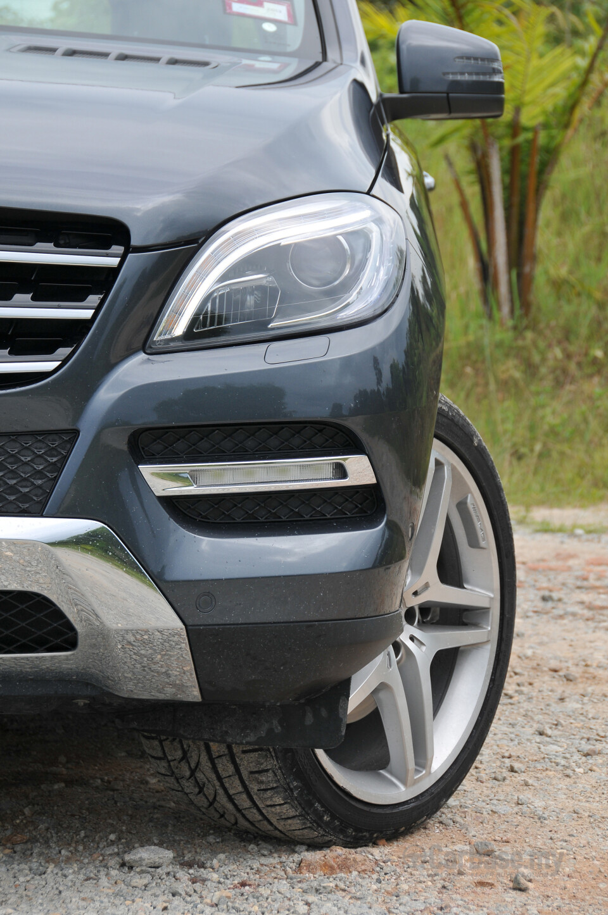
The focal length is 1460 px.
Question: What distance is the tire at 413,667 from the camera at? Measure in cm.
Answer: I'd say 279.3 cm.

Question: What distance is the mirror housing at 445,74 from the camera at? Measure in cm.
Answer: I'd say 286.3 cm.

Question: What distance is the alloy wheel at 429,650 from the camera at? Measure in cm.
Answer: I'd say 283.4 cm.

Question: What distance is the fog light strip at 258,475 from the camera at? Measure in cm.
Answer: I'd say 228.4 cm.

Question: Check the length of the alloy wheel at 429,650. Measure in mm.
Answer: It comes to about 661 mm.

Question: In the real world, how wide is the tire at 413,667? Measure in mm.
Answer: Probably around 268 mm.

